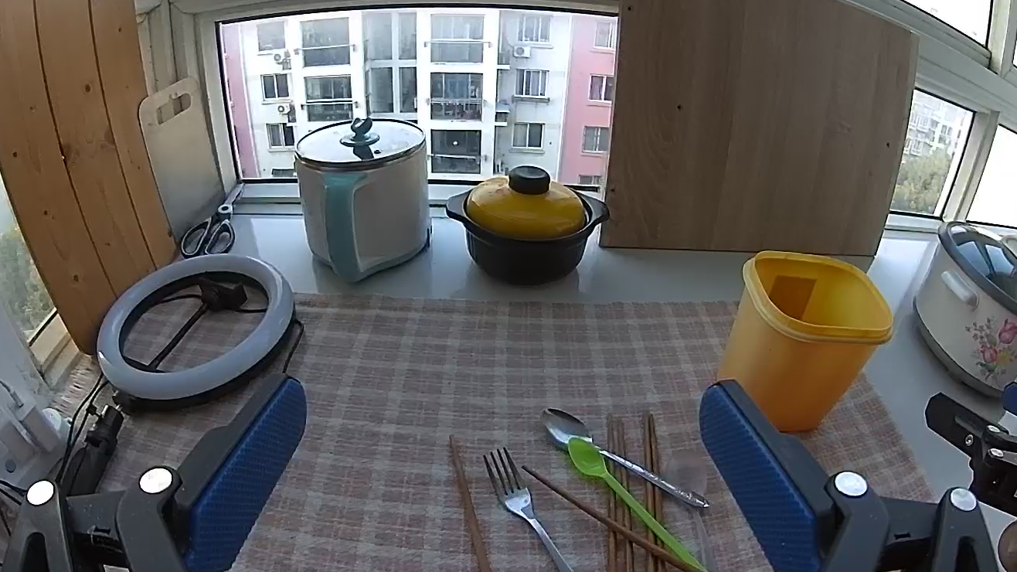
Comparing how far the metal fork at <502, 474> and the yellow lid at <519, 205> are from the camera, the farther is the yellow lid.
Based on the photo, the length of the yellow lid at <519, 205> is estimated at 14.1 centimeters.
